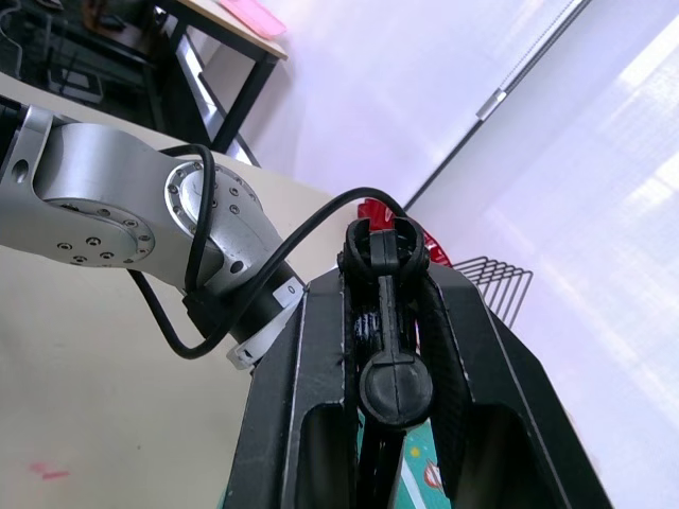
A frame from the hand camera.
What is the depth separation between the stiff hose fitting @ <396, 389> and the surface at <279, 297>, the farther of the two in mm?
150 millimeters.
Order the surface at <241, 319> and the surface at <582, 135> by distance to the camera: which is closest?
The surface at <241, 319>.
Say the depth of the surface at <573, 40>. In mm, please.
807 millimeters.
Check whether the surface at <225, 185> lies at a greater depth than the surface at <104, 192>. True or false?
True.
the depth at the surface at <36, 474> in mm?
249 millimeters.
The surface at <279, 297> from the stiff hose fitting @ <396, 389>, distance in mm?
155 millimeters.
